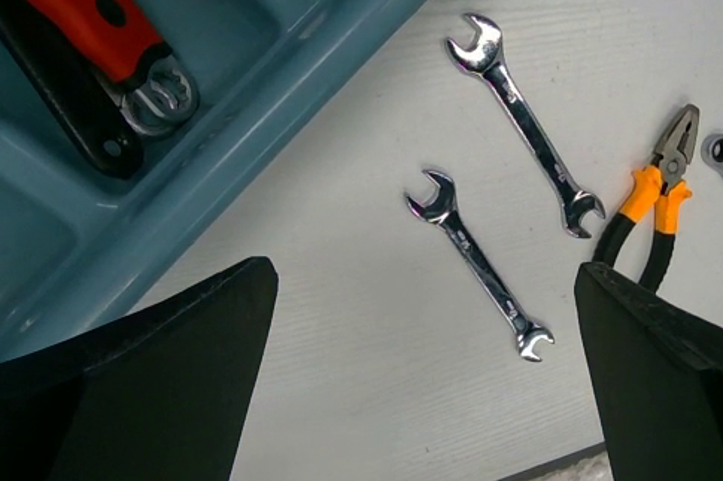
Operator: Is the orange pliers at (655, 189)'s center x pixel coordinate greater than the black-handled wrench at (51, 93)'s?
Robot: yes
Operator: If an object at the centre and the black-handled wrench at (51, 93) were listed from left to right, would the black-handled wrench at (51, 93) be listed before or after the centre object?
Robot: before
